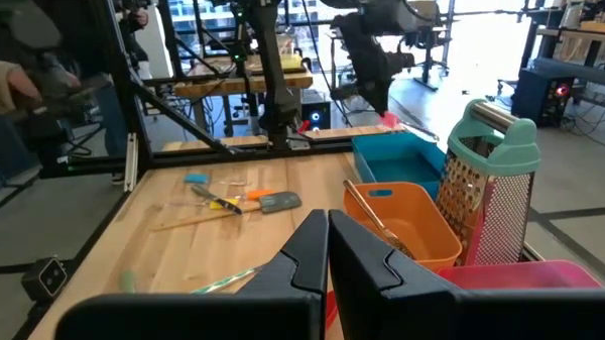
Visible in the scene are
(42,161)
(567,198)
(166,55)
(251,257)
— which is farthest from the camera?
(567,198)

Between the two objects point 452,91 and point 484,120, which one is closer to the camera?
point 484,120

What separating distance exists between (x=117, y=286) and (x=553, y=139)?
3551 millimetres

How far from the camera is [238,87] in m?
1.79

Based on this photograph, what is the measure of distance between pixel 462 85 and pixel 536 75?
121.1 cm

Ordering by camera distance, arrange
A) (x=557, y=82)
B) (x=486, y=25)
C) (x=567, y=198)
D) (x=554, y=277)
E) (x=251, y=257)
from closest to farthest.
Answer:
1. (x=554, y=277)
2. (x=251, y=257)
3. (x=567, y=198)
4. (x=557, y=82)
5. (x=486, y=25)

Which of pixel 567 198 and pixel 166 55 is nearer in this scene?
pixel 166 55

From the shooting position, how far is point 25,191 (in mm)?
2588

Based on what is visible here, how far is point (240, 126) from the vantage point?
8.921 ft

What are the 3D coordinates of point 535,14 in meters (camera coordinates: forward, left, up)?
(3.351, -2.397, 1.594)

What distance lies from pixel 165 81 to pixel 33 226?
1.36 metres

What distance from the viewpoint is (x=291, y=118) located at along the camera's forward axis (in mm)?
877

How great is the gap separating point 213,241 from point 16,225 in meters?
2.35

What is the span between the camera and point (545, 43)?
3.25 m

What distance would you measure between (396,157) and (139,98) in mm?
665

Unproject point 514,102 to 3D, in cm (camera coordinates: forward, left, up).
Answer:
(338.5, -219.9, 70.0)

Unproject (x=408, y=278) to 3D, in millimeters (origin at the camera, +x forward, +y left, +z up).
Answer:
(64, -21, -21)

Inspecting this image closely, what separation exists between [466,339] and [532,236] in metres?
2.21

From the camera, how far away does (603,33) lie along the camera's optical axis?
2554 millimetres

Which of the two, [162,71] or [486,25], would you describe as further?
[486,25]

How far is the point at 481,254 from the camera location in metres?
0.47

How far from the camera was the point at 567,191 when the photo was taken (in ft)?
7.23

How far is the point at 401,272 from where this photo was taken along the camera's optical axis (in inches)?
2.59
